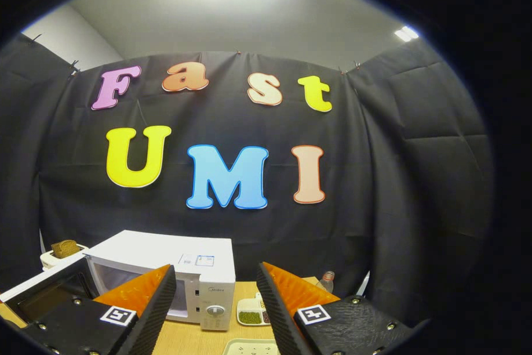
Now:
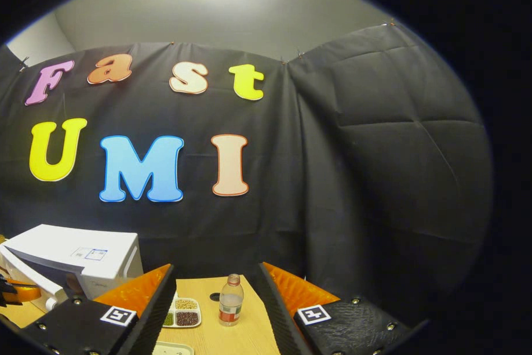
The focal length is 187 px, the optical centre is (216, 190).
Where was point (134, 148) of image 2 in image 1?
[222, 157]
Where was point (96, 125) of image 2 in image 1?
[180, 133]
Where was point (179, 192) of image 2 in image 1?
[264, 199]
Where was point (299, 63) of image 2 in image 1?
[359, 74]
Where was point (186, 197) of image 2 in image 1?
[269, 204]
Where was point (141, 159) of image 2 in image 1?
[229, 168]
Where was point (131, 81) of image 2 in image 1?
[210, 90]
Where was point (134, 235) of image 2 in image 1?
[229, 241]
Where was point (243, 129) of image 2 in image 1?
[319, 140]
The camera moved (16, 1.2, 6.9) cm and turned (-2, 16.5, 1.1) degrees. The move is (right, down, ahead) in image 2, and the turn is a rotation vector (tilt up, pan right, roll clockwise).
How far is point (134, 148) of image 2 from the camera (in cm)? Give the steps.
Match in image 1: (222, 157)
Lens distortion: too large to triangulate
Depth ≈ 86.4 cm
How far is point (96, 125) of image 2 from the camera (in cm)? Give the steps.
Match in image 1: (180, 133)
Lens distortion: too large to triangulate
Depth ≈ 78.5 cm
